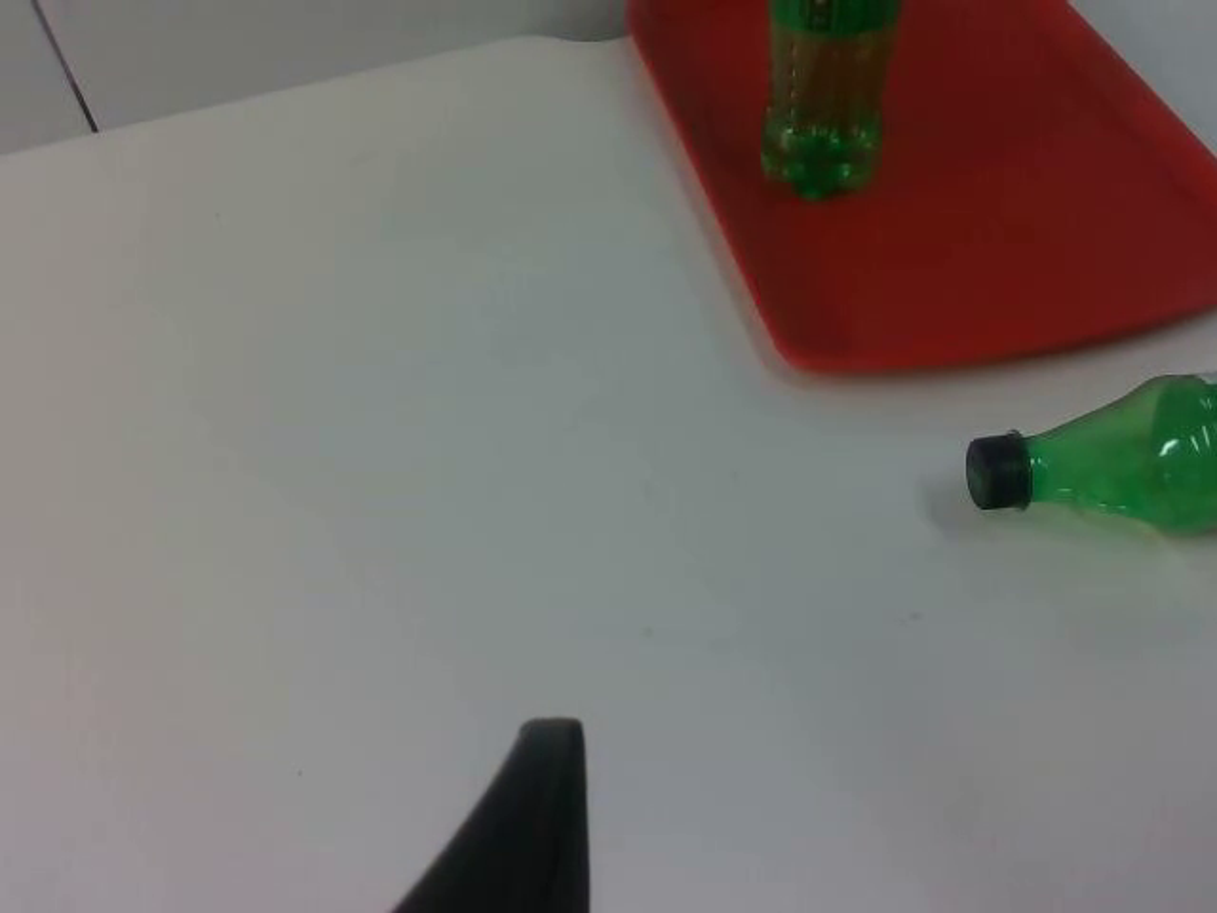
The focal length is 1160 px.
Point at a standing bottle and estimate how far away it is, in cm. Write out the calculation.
Position in the image: (824, 115)
Edge pixels: (768, 95), (880, 102)
Size in the image = √((880 − 768)² + (102 − 95)²) = 112 px
Actual size ≈ 5.6 cm
Distance from the camera = focal length × actual size / size in the image = 1160 × 5.6 / 112 = 58.0 cm
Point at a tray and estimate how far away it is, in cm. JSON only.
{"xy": [989, 286], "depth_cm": 57.0}
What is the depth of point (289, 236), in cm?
63.0
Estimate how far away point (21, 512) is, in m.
0.517
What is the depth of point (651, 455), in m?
0.518
